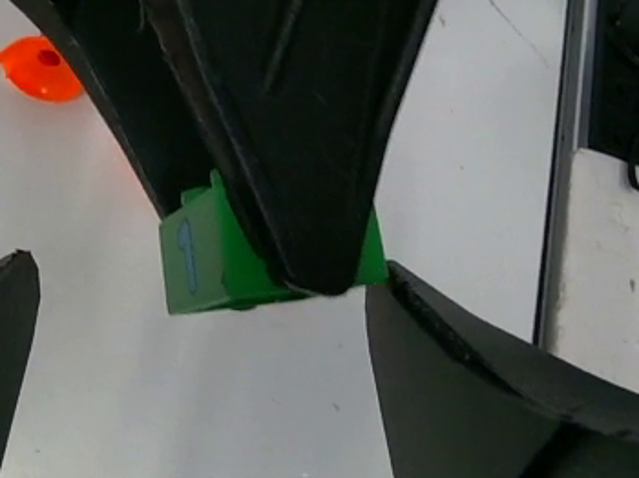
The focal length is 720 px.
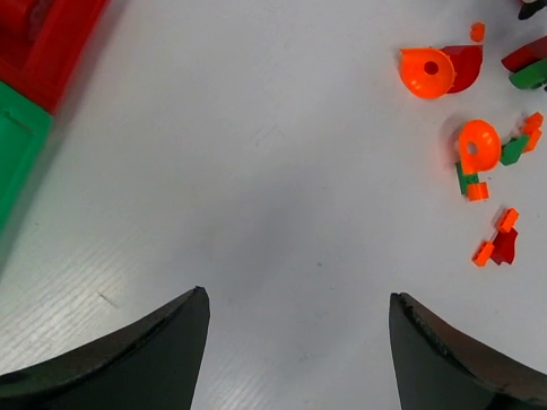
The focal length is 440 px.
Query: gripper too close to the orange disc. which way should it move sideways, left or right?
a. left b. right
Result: a
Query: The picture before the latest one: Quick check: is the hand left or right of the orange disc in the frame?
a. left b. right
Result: b
